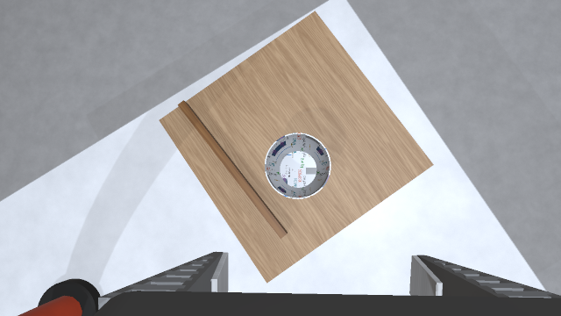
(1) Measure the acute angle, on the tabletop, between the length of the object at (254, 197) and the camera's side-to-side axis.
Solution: 52 deg
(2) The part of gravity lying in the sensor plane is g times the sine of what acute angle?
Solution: 7 deg
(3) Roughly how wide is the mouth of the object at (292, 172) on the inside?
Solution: 8.5 cm
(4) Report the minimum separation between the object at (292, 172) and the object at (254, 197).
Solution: 3.3 cm
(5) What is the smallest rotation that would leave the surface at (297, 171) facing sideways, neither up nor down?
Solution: 90 deg
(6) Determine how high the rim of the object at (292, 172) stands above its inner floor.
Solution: 6.2 cm
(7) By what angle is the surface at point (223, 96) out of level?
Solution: 0 deg
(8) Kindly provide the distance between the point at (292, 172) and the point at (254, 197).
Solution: 6.9 cm
